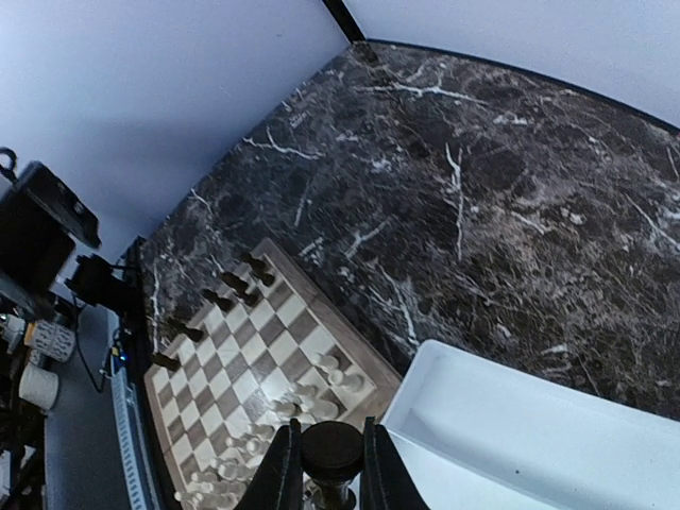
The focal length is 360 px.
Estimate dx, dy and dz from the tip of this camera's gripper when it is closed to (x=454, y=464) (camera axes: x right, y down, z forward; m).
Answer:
(0.097, 0.112, 0.150)

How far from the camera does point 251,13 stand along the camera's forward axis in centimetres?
65.9

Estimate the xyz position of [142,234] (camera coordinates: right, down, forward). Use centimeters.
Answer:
(-46.0, -5.3, 81.3)

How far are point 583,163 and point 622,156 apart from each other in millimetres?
46

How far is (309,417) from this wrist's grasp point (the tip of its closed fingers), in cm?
23.8

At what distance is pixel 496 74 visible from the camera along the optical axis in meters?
0.446

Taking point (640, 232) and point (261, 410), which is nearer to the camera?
point (640, 232)

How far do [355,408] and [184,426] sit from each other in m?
0.230

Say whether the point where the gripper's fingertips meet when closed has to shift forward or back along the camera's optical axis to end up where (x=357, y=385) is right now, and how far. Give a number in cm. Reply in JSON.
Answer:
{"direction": "forward", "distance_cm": 20.8}

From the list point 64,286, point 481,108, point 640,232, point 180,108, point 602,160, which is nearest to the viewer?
point 640,232

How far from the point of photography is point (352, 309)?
381mm

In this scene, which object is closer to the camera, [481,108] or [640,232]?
[640,232]

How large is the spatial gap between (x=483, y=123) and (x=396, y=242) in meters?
0.197

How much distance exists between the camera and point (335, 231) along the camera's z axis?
0.454 metres

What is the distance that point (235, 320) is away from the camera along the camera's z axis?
432mm

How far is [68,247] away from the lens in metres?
0.226

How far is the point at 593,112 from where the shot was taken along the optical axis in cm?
33.0

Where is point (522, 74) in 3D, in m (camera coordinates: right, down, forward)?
(0.270, -0.254, 0.420)

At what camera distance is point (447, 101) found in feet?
1.547

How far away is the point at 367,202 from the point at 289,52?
516mm

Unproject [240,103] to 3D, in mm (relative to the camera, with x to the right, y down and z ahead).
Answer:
(-204, -346, 762)

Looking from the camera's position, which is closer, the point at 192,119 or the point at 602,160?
the point at 602,160

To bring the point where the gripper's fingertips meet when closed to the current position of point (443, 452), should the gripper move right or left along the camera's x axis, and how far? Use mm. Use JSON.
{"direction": "right", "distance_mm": 91}

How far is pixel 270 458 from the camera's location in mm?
74

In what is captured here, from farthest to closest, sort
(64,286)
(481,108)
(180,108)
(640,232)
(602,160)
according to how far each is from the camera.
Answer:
(64,286) → (180,108) → (481,108) → (602,160) → (640,232)

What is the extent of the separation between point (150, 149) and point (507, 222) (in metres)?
0.721

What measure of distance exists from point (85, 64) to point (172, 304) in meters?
0.521
